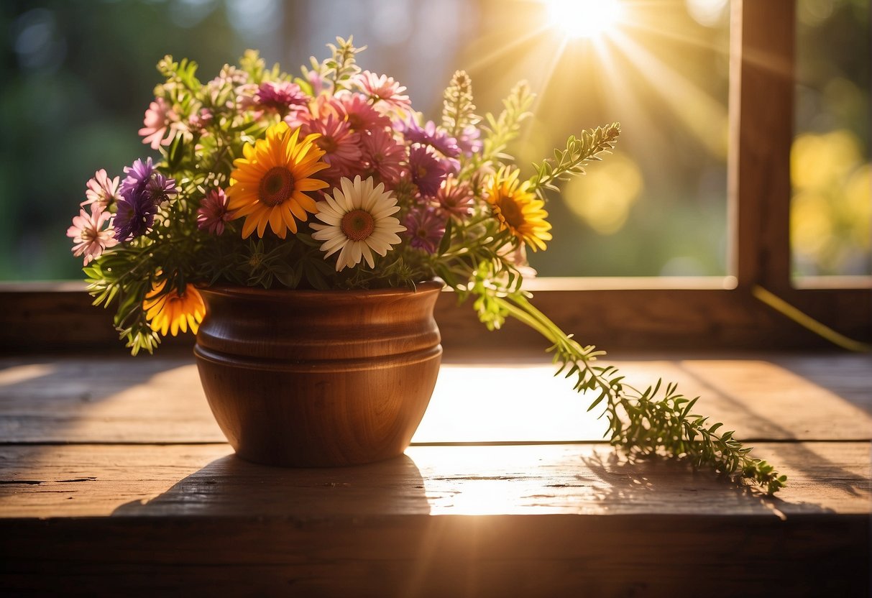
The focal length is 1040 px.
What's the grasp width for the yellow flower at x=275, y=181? 0.065 m
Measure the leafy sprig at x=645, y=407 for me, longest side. 0.208 m
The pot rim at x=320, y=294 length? 0.135 m
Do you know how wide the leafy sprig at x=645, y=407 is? 0.046 m
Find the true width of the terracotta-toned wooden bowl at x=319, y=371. 0.134 m
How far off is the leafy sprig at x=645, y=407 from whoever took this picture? 0.625 m
